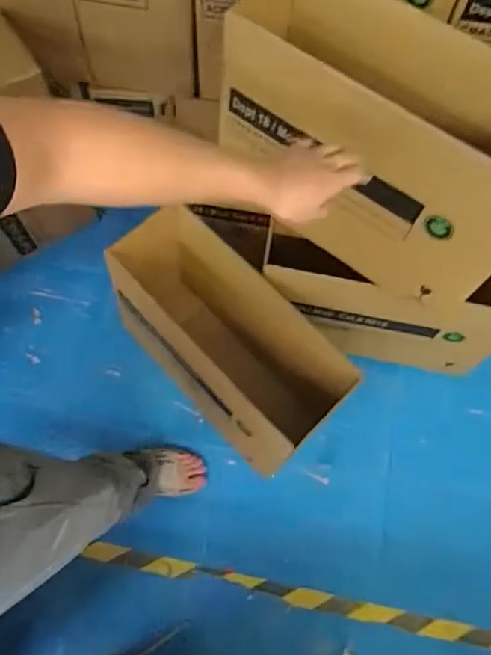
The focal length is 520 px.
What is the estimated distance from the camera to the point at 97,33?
108.9cm

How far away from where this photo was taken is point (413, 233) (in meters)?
0.885

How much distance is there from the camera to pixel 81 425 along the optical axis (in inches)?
52.56

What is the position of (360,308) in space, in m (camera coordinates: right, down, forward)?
(0.241, -0.039, 1.120)

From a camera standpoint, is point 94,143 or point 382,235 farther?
point 382,235

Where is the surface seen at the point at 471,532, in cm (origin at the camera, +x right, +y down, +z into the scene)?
(53.2, 48.6, 125.1)

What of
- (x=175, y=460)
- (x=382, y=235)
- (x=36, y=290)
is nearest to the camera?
(x=382, y=235)

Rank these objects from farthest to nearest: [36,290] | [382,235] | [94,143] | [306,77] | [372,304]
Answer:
[36,290] > [372,304] > [382,235] > [306,77] > [94,143]

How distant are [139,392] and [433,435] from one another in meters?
0.753

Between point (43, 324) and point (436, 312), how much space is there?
0.994 meters

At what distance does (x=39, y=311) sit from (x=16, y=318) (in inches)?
2.60

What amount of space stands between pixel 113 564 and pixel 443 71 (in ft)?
3.913

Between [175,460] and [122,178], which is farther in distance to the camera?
[175,460]

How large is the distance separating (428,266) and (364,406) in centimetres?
51.1

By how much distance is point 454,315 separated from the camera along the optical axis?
1066 millimetres

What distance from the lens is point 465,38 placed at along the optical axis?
2.737ft

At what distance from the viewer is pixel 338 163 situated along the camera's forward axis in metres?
0.568

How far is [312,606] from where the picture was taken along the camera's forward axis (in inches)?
46.12

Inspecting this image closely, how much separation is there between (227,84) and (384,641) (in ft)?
3.901

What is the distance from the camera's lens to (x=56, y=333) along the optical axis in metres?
1.393

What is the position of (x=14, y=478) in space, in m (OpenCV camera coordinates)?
(-0.261, 0.170, 0.572)

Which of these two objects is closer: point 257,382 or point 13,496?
point 13,496

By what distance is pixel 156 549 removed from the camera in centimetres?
119.6
